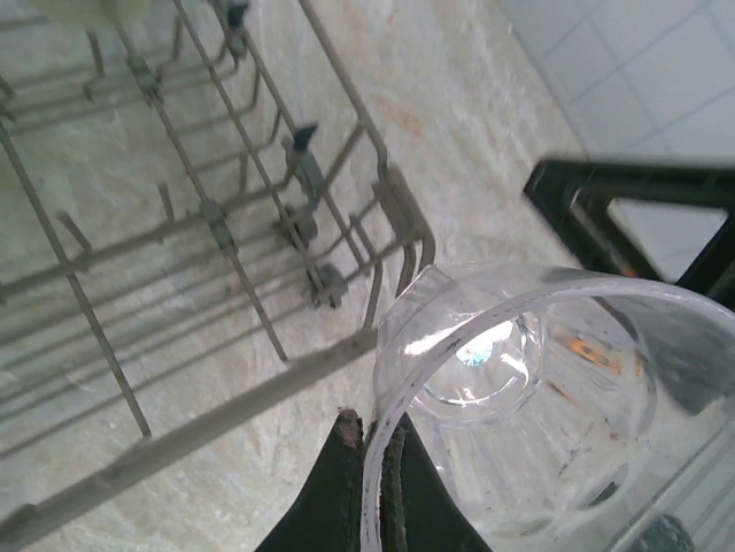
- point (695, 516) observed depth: 387 millimetres
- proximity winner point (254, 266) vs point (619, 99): Point (254, 266)
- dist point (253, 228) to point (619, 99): 415 millimetres
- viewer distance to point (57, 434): 268 millimetres
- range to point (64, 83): 313 millimetres
